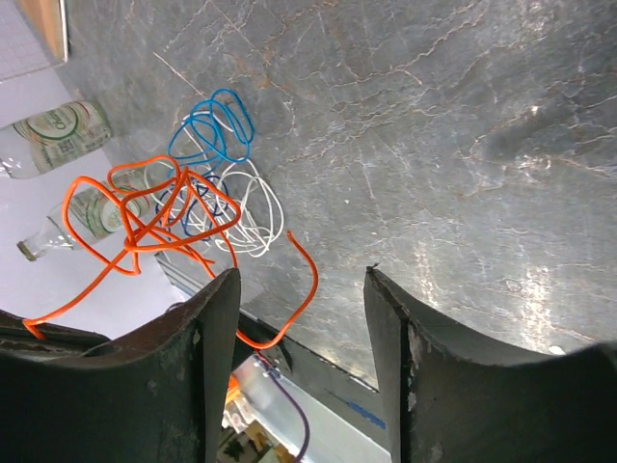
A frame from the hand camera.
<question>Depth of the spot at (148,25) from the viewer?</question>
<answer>28.5 centimetres</answer>
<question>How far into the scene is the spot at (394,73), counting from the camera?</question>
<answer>16.4 centimetres</answer>
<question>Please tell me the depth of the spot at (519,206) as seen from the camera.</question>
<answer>15.8 centimetres</answer>
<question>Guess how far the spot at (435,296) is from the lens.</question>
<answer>22.7 centimetres</answer>
